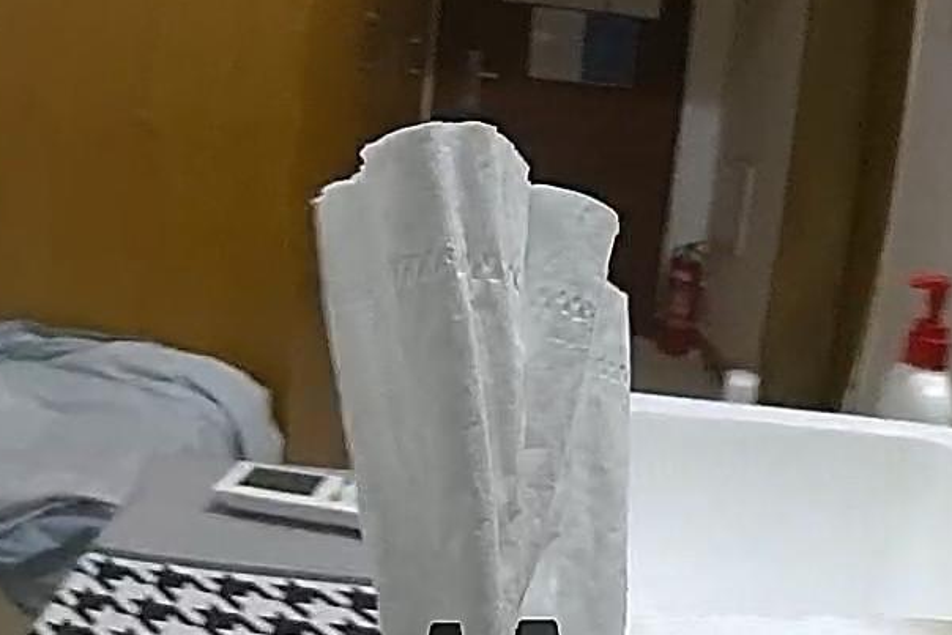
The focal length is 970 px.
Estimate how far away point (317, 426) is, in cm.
187.9
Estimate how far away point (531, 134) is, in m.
3.93
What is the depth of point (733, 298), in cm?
349.8
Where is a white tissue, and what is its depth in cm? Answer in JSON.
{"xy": [476, 315], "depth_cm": 10.9}
